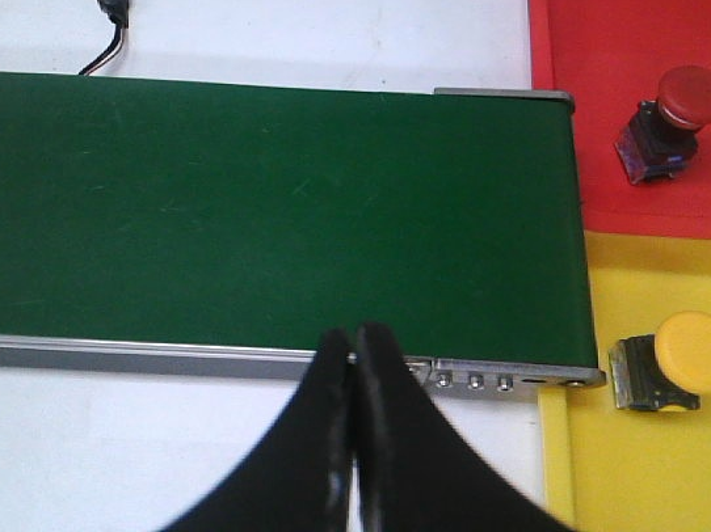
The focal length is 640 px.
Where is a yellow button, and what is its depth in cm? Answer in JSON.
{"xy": [699, 351], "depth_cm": 29.4}
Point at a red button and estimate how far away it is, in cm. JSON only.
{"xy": [693, 96], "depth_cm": 35.5}
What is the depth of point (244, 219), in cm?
32.9
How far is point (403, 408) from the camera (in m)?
0.085
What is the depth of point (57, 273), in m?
0.316
